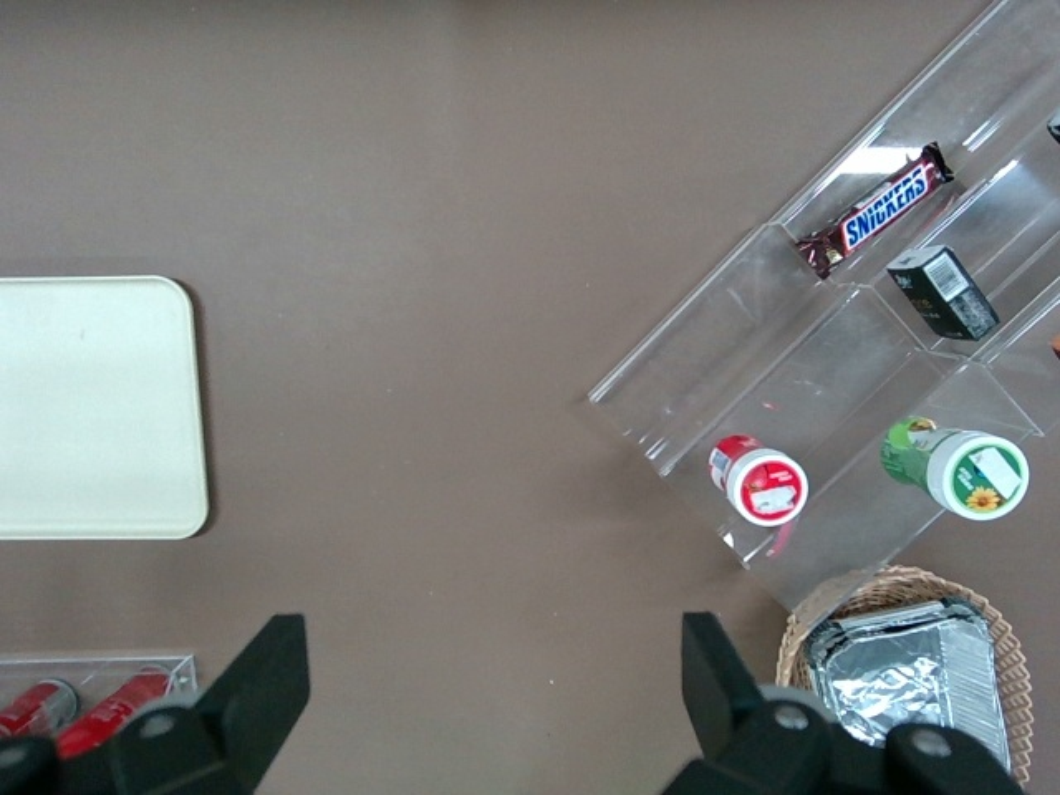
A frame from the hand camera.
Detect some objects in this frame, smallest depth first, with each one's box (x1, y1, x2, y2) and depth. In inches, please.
- red white bottle: [709, 436, 808, 527], 16.5 in
- small black box: [886, 245, 999, 341], 18.1 in
- chocolate bar: [798, 142, 952, 278], 20.4 in
- clear plastic container: [590, 225, 836, 474], 23.6 in

